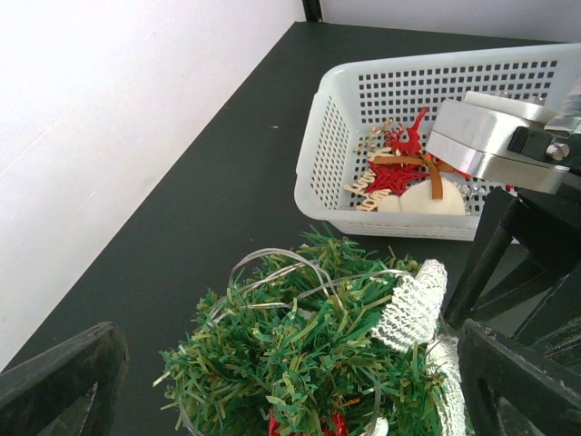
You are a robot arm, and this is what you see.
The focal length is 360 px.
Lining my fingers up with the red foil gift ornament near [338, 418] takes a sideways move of 0.8 in to the right.
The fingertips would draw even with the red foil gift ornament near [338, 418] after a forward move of 1.2 in.
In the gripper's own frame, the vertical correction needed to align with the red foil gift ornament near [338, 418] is 3.0 in down.
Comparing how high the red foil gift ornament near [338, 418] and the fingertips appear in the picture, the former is lower.
